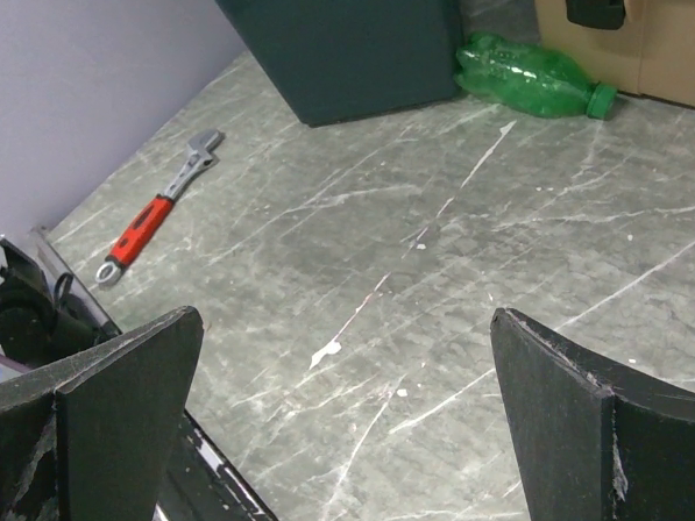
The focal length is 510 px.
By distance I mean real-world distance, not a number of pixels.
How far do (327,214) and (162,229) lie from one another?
0.762ft

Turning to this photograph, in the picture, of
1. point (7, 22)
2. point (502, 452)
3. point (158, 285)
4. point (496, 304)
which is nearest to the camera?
point (502, 452)

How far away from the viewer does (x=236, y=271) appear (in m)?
0.553

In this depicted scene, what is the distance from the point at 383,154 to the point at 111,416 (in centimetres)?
50.1

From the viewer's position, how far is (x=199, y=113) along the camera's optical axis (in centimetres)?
77.0

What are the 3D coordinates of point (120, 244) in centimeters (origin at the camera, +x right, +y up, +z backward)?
(-28.3, 2.0, -63.7)

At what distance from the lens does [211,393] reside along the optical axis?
47.8cm

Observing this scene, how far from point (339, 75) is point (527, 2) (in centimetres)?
27.4

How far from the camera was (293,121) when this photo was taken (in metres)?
0.668

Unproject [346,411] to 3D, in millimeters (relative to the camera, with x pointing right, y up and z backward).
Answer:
(-1, -124, -417)

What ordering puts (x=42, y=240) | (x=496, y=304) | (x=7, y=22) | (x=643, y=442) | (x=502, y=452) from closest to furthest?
(x=643, y=442) → (x=502, y=452) → (x=496, y=304) → (x=7, y=22) → (x=42, y=240)

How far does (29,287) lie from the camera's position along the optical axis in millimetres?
461

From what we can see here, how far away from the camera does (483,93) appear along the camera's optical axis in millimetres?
534

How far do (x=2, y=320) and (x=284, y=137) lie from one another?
0.368 m

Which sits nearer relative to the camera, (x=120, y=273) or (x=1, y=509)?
(x=1, y=509)

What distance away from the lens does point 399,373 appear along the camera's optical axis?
16.42 inches

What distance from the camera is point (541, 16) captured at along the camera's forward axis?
47.1 cm

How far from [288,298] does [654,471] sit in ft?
1.487

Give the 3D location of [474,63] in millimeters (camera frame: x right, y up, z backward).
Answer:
(132, 205, -516)

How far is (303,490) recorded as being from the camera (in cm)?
39.5

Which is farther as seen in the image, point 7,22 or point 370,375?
point 7,22

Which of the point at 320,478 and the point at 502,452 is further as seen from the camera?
the point at 320,478

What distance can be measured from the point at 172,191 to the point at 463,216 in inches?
15.34
